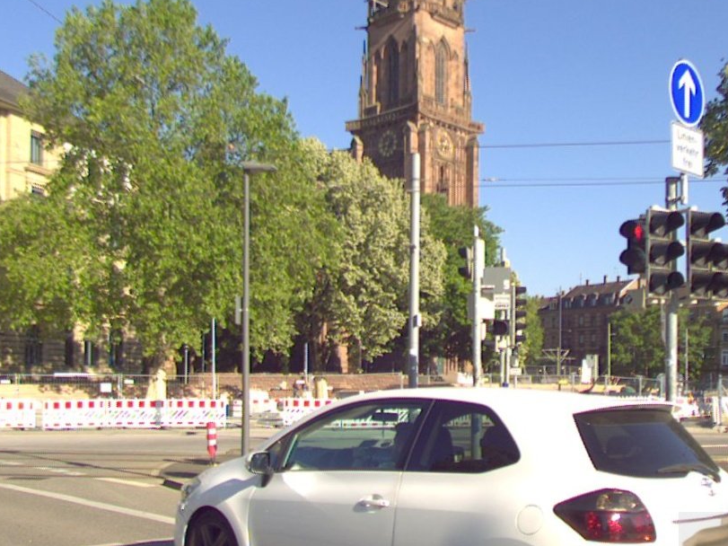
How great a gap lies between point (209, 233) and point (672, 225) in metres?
36.9

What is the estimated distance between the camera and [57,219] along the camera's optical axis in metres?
43.3

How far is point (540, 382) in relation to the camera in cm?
488

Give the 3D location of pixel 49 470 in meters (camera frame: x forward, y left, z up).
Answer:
(16.58, 5.85, -3.57)

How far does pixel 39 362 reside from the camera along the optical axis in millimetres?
63098

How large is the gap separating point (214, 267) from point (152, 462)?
24.6m

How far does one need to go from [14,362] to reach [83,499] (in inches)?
2072

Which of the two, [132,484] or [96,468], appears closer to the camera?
[132,484]

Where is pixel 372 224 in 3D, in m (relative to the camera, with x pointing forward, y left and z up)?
(52.59, -0.50, 2.68)

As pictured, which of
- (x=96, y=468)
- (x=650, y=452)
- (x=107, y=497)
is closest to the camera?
(x=650, y=452)

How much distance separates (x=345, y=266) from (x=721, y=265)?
4452 centimetres

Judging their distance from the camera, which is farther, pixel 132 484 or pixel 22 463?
pixel 22 463

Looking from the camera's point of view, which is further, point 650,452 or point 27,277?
point 27,277

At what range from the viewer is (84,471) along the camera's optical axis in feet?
54.0

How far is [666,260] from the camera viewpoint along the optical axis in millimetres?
8309

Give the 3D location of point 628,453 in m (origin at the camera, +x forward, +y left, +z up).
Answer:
(4.03, -1.22, -0.81)

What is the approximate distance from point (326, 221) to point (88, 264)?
1241cm

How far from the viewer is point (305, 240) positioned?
46.8 metres

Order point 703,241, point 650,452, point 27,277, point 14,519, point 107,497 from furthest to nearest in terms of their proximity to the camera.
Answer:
point 27,277 → point 107,497 → point 14,519 → point 703,241 → point 650,452

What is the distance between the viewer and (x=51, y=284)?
42.4 meters

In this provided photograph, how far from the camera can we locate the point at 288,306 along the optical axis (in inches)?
1780

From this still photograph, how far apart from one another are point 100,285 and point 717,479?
137 feet

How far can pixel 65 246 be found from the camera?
4349 centimetres
